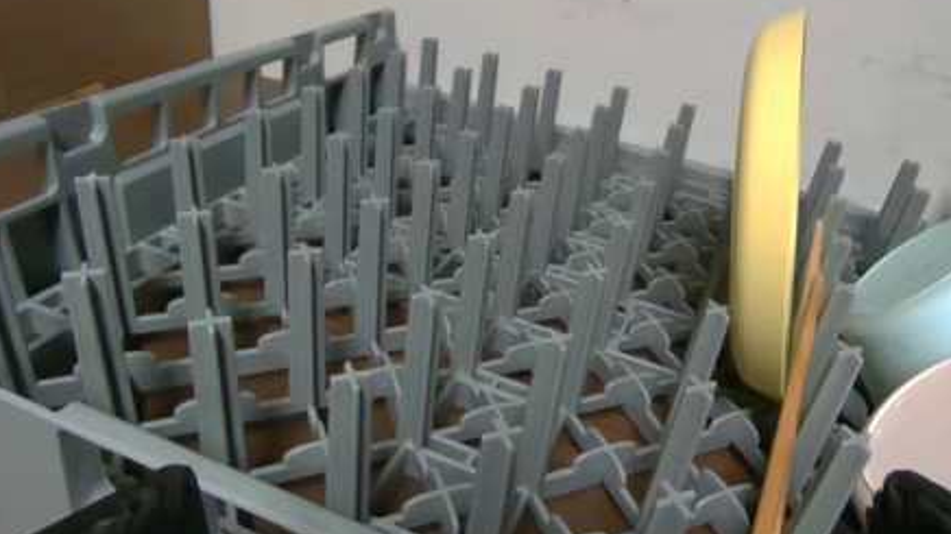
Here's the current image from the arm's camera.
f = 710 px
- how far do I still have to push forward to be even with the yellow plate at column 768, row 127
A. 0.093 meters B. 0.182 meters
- B
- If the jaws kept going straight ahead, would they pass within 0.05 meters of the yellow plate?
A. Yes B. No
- B
